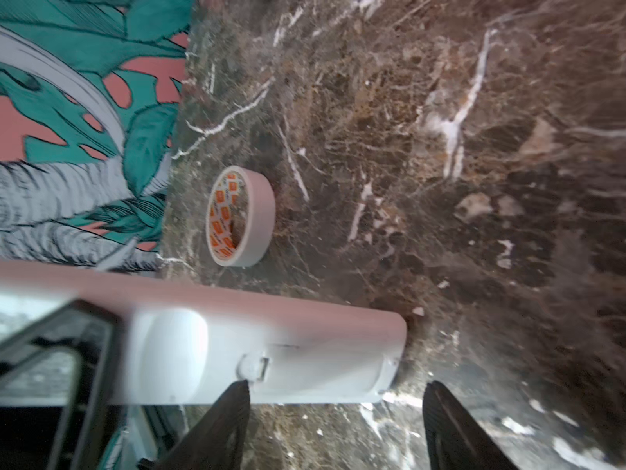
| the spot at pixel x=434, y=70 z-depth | 14.8 cm |
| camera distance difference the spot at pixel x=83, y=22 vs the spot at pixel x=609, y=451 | 34.8 cm |
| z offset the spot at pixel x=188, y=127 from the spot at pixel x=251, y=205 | 19.9 cm |
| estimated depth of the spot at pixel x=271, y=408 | 22.5 cm |
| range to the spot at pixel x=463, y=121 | 13.3 cm |
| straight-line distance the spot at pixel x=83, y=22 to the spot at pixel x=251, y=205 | 44.3 cm |
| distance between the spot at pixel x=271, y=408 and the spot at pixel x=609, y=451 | 21.1 cm |
